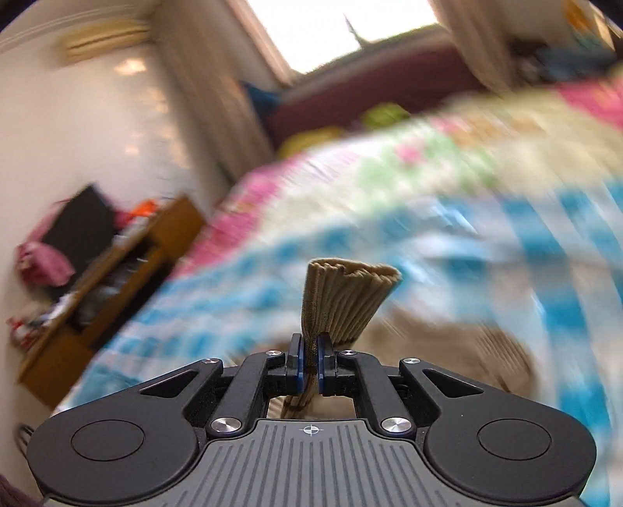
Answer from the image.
Between point (268, 26) and point (336, 230), the one closer to the camera is point (336, 230).
As the crow flies, point (143, 63) to point (181, 136) is 0.81 m.
Of point (143, 63) and point (511, 222), the one farther from the camera is point (143, 63).
The camera sees point (236, 68) at a depth of 1.93 m.
The distance from the camera to point (142, 65) is 1.64 m.
